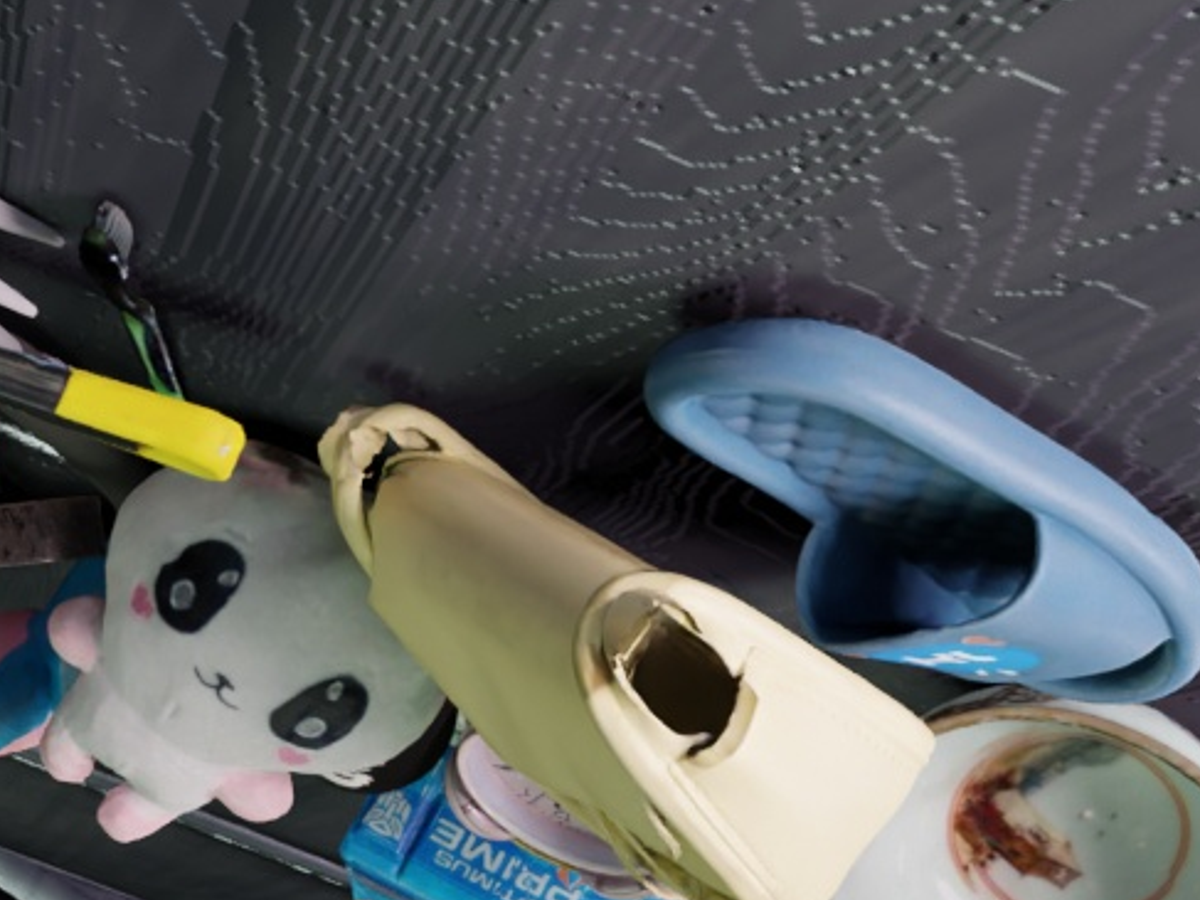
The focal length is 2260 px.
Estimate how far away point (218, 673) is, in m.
0.802
